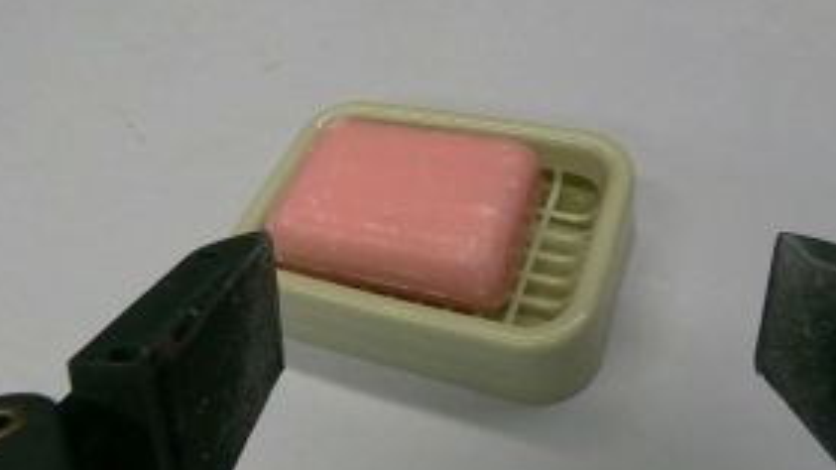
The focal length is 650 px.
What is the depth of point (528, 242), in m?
0.210
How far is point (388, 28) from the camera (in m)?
0.325
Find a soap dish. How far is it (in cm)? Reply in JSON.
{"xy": [522, 352], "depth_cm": 17.4}
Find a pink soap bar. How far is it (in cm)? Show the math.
Location: (400, 221)
Edge pixels: (291, 180), (526, 234)
Size in the image = √((526 − 291)² + (234 − 180)²) = 241 px
Actual size ≈ 7.6 cm
Distance = focal length × actual size / size in the image = 650 × 7.6 / 241 = 20.5 cm
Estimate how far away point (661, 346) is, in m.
0.201
